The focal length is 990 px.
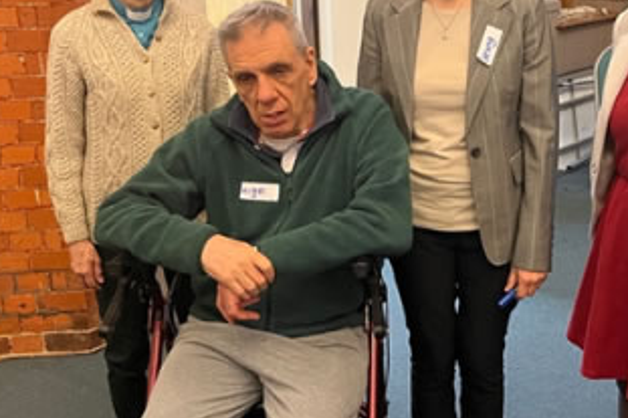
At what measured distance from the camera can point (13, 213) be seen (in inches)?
138

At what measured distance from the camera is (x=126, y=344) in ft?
8.08

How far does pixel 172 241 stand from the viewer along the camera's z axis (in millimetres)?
1905

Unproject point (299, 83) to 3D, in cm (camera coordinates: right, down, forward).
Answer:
(-3, -25, 197)

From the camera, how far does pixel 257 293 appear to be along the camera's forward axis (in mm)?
1861

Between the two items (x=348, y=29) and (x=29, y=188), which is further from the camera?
(x=348, y=29)

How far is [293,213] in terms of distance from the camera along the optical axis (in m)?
2.00

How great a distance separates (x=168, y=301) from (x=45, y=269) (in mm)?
1496

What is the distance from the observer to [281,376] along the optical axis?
1.94 meters

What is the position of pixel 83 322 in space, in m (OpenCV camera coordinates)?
(-0.82, 0.41, 3.63)

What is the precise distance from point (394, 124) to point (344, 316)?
410 millimetres

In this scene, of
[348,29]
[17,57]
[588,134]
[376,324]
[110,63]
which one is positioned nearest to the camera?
[376,324]

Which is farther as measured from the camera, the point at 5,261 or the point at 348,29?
the point at 348,29

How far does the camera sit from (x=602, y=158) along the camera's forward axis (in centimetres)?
204

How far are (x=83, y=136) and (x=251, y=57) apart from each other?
2.09 ft

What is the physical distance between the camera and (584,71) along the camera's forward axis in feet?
20.8

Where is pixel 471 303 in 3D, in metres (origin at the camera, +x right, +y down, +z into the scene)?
(0.35, 0.21, 2.17)

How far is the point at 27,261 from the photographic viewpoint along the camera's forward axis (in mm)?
3569

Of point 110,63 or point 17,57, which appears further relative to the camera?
point 17,57

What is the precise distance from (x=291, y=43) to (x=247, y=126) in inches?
8.0

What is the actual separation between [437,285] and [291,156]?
0.44 m

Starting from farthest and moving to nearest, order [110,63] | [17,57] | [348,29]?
[348,29] → [17,57] → [110,63]

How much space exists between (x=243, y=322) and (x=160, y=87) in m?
0.61
